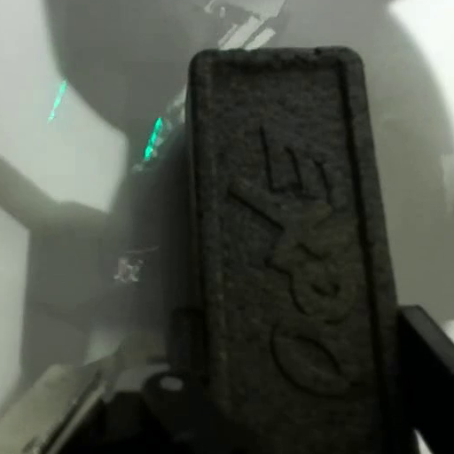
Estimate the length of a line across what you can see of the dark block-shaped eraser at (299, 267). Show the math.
Real size ~ 4.7 cm
Edge pixels: (197, 282), (388, 255)
Size in the image = sqrt((388 - 197)**2 + (282 - 255)**2) = 193 px
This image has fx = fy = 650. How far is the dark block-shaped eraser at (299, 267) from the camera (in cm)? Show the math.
Depth = focal length * real size / size in the image = 650 * 4.7 / 193 = 15.8 cm
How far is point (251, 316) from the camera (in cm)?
15.1
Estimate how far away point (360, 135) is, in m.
0.167
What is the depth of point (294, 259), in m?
0.156
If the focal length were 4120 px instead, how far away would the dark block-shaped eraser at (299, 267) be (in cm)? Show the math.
Depth = focal length * real size / size in the image = 4120 * 4.7 / 193 = 100.3 cm
